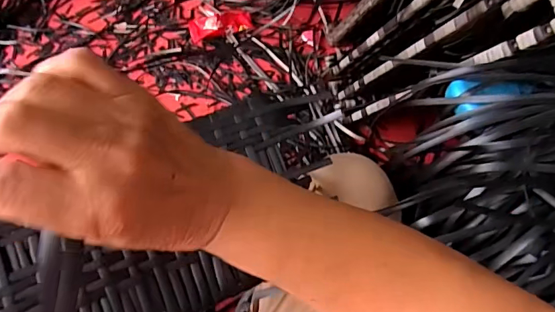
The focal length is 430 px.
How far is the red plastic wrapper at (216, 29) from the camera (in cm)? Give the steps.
Edge pixels: (189, 33), (249, 15)
True span ≈ 18.4 cm
Span in pixels = sqrt((249 - 189)^2 + (33 - 15)^2) = 63 px
Depth = focal length * true span / span in pixels = 430 * 18.4 / 63 = 125.6 cm
